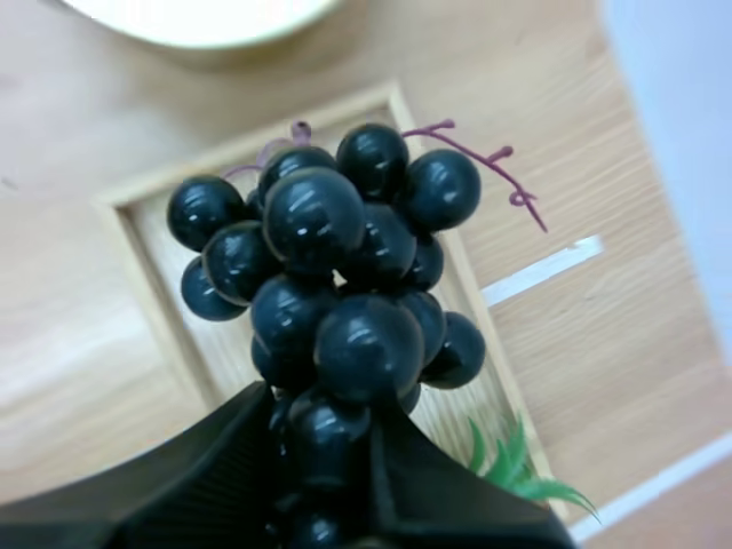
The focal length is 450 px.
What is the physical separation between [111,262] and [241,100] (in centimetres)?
11.1

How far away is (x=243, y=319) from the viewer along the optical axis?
0.770ft

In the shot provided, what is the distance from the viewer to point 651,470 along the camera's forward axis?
0.942 ft

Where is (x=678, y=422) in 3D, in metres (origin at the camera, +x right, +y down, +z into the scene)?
(0.204, 0.095, 0.289)

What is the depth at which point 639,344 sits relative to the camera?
282 millimetres

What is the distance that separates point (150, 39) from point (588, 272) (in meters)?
0.26

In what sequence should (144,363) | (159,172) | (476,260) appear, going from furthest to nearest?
1. (476,260)
2. (144,363)
3. (159,172)

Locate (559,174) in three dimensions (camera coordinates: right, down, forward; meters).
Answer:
(0.117, -0.064, 0.269)

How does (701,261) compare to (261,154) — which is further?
(701,261)

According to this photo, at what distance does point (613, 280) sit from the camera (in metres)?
0.28

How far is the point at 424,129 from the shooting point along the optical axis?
25.0 cm

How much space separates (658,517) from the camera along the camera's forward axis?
289 mm

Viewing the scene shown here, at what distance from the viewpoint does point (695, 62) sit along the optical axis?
278 millimetres

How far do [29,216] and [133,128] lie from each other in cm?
6.9

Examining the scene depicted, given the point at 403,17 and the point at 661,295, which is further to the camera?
the point at 661,295

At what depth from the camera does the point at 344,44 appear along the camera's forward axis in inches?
9.67

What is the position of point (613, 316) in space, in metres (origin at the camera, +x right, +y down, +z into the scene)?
(0.155, 0.024, 0.278)

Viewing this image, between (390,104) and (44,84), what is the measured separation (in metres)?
0.18

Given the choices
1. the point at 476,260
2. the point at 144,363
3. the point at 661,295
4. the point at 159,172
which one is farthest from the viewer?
the point at 661,295

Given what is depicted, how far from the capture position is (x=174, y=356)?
0.22m

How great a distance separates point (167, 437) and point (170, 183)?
135 mm

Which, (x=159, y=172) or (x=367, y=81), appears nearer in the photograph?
(x=159, y=172)

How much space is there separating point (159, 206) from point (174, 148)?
0.03 meters
